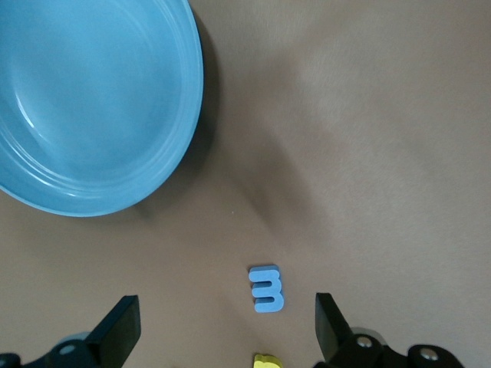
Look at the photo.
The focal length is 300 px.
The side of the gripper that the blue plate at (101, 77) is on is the left.
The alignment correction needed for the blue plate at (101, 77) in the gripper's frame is 9.6 centimetres left and 13.8 centimetres up.
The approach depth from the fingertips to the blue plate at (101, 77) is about 6.3 centimetres.
